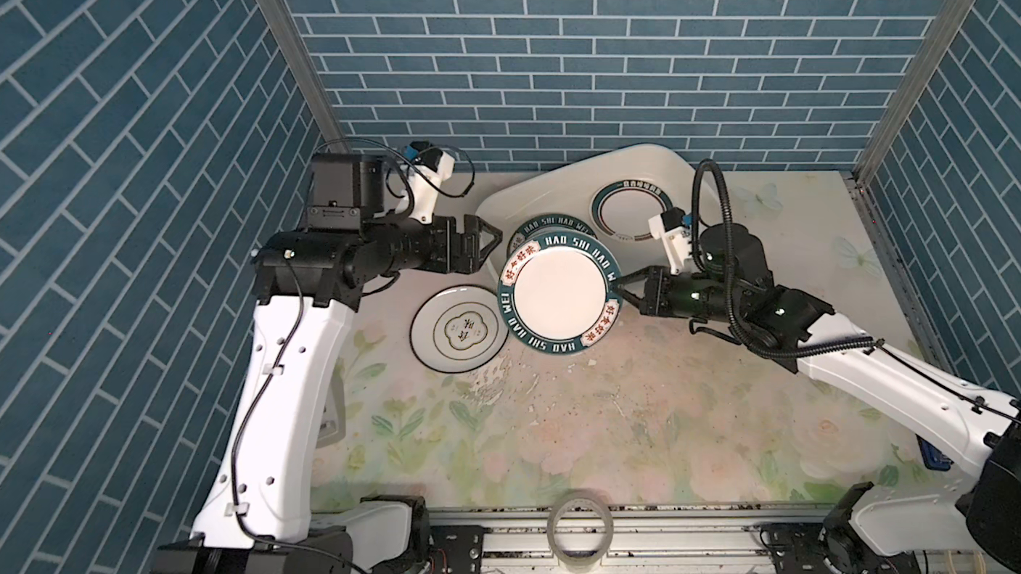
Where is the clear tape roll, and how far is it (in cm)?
(572, 564), 72.3 cm
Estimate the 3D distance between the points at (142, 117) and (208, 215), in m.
0.169
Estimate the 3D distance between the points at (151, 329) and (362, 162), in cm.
42.8
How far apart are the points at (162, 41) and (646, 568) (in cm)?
96.8
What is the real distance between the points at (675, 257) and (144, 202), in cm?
68.5
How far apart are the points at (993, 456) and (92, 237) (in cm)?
91.4
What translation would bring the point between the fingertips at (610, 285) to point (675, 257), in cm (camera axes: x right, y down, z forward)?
8.5, -4.3, -5.5
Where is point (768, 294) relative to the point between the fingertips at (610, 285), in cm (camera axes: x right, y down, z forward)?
17.7, -0.7, -14.9
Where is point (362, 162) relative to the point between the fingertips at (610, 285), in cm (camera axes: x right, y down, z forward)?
-25.0, -14.9, -24.7
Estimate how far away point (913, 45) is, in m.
1.022
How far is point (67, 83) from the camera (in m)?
0.576
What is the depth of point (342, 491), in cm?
81.2
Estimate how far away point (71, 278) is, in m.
0.577
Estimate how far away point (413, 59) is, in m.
1.047
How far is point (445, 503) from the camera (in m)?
0.802
